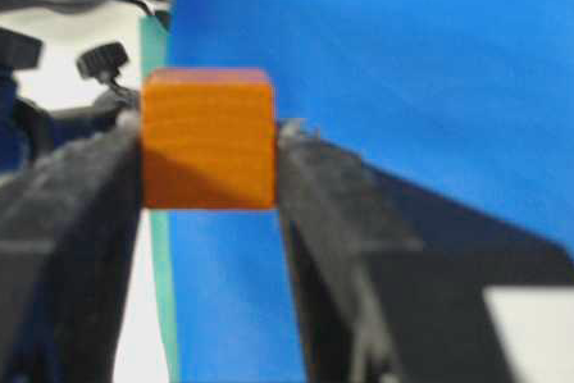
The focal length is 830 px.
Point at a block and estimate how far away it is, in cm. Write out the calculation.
Location: (208, 140)
Edges: (141, 138), (276, 138)
Apparent size = 276 - 141 = 135 px
True size: about 2.4 cm
Depth = focal length * true size / apparent size = 830 * 2.4 / 135 = 14.8 cm
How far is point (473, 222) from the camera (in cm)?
9.3
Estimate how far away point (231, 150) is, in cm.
15.1
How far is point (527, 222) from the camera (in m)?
0.378
